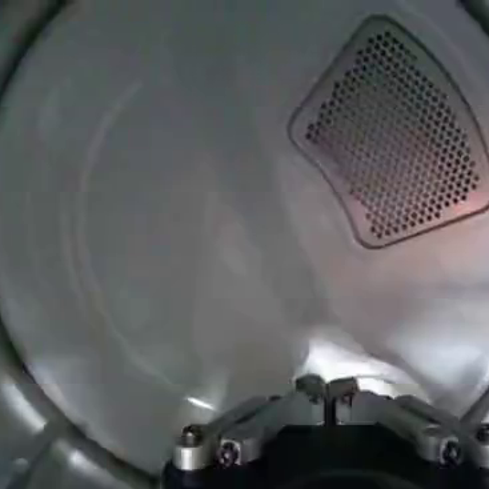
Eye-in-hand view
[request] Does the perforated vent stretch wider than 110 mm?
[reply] Yes.
